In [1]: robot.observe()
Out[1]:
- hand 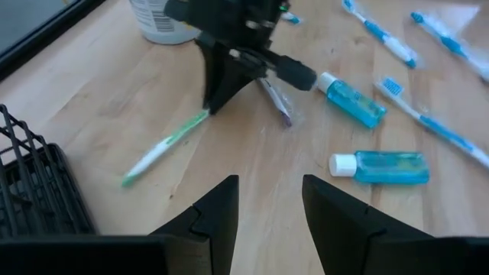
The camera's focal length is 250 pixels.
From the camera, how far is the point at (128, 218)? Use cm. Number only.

22.9

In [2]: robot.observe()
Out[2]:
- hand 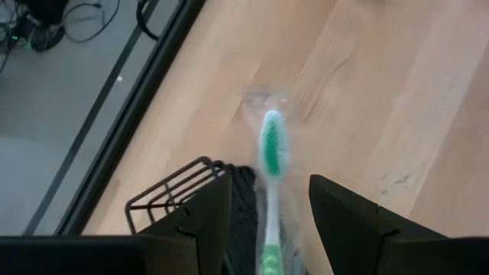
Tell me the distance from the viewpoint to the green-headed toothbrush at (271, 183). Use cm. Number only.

24.2

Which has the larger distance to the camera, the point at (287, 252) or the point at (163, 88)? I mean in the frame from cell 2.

point at (163, 88)

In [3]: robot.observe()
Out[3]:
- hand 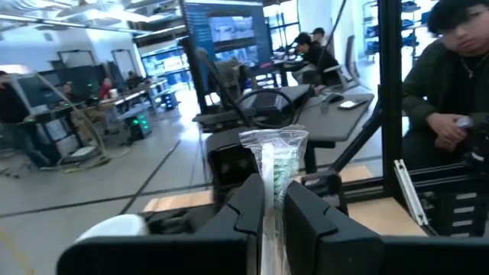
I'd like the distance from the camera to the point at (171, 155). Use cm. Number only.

362.8

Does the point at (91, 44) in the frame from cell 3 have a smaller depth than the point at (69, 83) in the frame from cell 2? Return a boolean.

False

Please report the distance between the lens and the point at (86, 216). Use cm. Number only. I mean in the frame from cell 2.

30.0

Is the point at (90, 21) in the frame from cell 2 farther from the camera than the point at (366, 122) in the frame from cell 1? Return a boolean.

True

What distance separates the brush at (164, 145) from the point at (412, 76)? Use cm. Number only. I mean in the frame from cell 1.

34.0

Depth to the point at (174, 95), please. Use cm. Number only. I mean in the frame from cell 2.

30.0

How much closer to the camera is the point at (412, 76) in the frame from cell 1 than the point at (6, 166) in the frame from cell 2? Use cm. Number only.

130.9

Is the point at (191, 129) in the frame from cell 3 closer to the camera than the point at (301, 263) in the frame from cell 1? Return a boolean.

False

